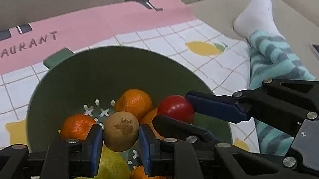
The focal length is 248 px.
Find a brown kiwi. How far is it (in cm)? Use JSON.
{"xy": [121, 130], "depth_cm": 14.3}
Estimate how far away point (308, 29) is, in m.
0.668
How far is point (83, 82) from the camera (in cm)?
28.3
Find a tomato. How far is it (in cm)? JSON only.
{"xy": [176, 109], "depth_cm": 18.0}
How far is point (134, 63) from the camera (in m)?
0.294
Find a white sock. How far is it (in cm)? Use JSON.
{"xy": [259, 6], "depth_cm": 50.8}
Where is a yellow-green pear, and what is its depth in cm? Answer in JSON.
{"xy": [104, 176], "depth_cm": 19.5}
